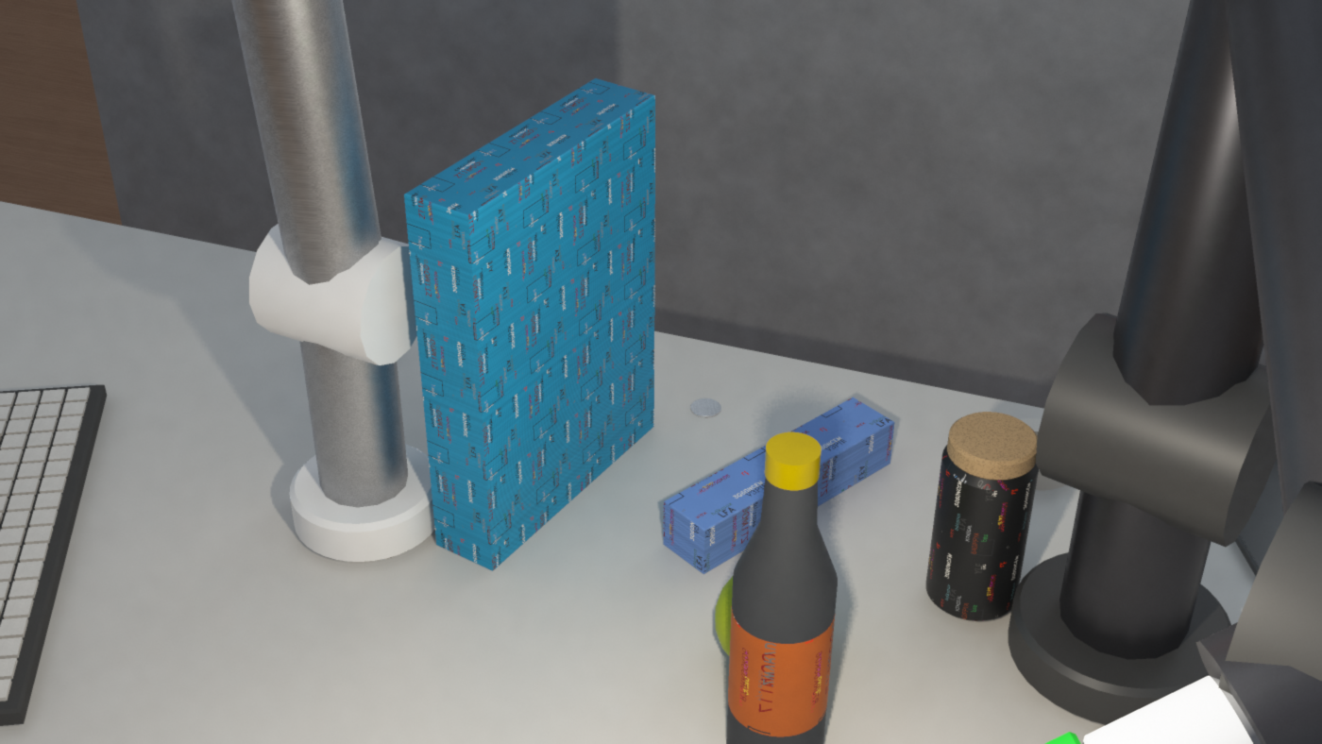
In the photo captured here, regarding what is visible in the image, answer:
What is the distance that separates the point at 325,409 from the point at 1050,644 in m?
0.501

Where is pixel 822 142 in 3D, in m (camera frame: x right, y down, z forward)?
(0.162, -0.230, 1.662)

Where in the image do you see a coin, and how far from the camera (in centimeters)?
(705, 408), 132.1 centimeters

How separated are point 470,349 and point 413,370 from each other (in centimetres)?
31.8

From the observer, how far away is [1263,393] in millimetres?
931

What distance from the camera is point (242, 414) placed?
1.314m

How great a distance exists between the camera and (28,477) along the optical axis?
1.221 meters

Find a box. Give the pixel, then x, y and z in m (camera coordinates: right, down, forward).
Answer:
(737, 490), at (0.054, 0.084, 1.174)

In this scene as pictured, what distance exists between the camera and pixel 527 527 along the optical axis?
118.3cm

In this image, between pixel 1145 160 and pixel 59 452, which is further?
pixel 1145 160

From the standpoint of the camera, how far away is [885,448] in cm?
125.0

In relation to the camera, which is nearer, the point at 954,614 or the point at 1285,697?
the point at 1285,697

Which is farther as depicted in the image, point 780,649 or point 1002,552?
point 1002,552

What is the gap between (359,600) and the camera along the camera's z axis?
1138 millimetres

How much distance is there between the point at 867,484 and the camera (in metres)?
1.245

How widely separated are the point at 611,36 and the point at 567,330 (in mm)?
618

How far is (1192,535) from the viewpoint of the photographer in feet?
3.257

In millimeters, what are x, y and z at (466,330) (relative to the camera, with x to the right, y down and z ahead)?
(-124, -26, 1054)

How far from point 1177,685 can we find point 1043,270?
69.8 centimetres
